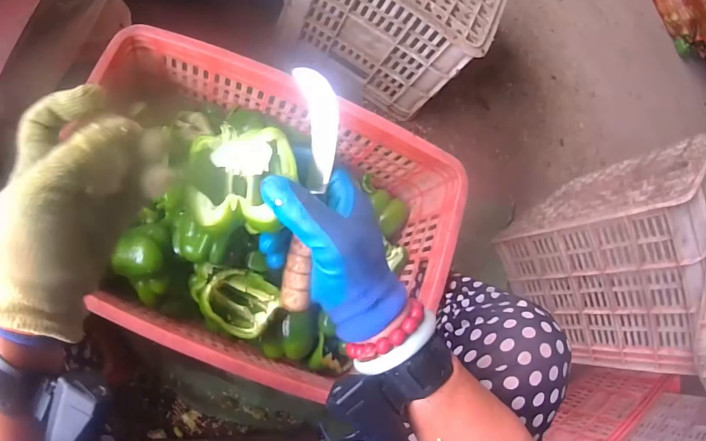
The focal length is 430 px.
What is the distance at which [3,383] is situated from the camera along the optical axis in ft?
0.599

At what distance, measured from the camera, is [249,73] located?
20.87 inches

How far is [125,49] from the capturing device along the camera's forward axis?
47.8cm

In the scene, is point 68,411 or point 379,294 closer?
point 68,411

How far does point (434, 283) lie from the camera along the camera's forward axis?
0.547 metres

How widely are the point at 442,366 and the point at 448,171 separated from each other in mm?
351

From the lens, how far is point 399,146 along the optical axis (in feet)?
1.903

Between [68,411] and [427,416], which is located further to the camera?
[427,416]

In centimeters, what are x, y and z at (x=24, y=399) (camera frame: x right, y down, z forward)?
(-19.5, 11.1, 19.0)

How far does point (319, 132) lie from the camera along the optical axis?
31.0cm

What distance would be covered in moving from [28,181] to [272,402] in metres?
0.623

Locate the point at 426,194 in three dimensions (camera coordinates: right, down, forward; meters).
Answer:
(0.115, -0.041, 0.669)

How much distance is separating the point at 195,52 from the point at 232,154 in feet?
0.967

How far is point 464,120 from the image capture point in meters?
0.968

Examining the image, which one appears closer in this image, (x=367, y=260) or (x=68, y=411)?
(x=68, y=411)

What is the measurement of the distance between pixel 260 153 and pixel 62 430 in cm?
22.7

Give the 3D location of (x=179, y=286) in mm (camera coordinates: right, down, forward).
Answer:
(-236, 91, 552)

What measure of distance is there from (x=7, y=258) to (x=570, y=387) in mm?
1126

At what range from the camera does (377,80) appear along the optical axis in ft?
2.707

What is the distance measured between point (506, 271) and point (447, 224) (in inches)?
15.06

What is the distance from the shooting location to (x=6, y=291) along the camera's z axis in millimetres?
191
